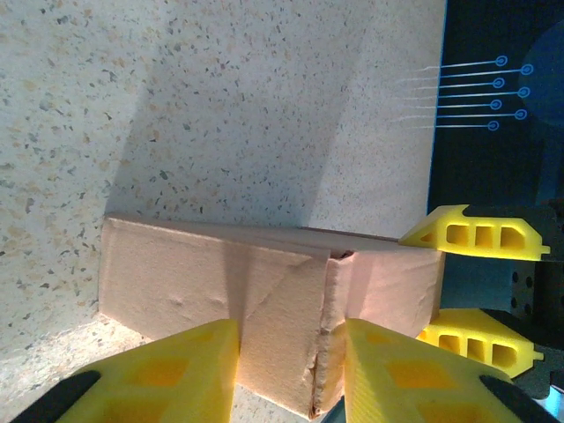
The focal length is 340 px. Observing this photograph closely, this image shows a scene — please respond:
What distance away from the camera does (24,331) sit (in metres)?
0.12

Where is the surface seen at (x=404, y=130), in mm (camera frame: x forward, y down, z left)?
(464, -109, -166)

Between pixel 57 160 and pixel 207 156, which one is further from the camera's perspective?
pixel 207 156

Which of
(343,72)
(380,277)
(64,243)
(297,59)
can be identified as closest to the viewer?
(380,277)

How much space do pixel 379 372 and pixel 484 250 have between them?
13.7 cm

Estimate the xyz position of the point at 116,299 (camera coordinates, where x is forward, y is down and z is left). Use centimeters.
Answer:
(13.1, 3.4, 6.4)

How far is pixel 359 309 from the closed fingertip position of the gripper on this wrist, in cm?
2.1

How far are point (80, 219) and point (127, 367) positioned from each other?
83 mm

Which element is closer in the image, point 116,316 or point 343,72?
point 116,316

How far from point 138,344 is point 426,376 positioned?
13.2 cm

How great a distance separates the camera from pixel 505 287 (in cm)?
63.0

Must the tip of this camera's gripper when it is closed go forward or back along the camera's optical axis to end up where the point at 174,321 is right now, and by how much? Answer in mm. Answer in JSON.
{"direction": "forward", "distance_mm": 20}

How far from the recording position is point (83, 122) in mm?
125

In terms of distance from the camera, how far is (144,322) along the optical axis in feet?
0.40

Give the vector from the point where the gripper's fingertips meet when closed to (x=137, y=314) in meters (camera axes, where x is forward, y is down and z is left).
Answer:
(0.031, 0.003, 0.054)

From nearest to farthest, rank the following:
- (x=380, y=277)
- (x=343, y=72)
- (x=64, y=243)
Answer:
(x=380, y=277) < (x=64, y=243) < (x=343, y=72)

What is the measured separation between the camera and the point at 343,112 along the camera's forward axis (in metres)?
0.30

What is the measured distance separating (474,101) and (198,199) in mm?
629

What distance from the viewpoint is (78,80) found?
0.402 ft

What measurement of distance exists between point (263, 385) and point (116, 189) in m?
0.10

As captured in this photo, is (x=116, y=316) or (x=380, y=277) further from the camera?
(x=116, y=316)

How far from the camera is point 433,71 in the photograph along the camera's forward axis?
563mm

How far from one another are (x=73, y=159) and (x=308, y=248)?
0.313ft

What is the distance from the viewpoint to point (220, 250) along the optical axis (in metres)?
0.10

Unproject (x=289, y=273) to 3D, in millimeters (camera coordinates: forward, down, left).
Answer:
(86, 16, -2)

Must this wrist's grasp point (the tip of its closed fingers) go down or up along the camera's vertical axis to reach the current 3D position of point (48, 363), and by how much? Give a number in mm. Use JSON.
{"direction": "down", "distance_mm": 22}

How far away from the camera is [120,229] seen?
129 mm
